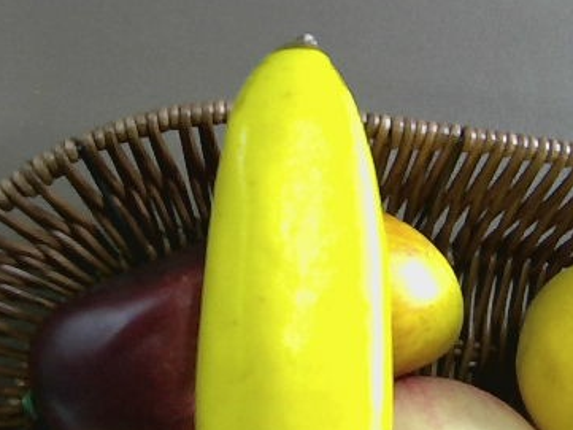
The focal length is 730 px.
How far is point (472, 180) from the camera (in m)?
0.220
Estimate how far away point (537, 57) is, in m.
0.257
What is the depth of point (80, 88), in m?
0.254
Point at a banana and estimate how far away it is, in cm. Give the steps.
Position in the image: (292, 359)
Opposite edges: (205, 280), (386, 280)
Size in pixels = 386 - 205 = 181 px
Actual size ≈ 3.2 cm
Depth = focal length × actual size / size in pixels = 730 × 3.2 / 181 = 12.9 cm
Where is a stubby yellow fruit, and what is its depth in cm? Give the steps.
Position in the image: (427, 300)
Opposite edges: (421, 233), (429, 363)
Size in pixels = √((429 - 421)² + (363 - 233)²) = 130 px
Actual size ≈ 3.6 cm
Depth = focal length × actual size / size in pixels = 730 × 3.6 / 130 = 20.2 cm
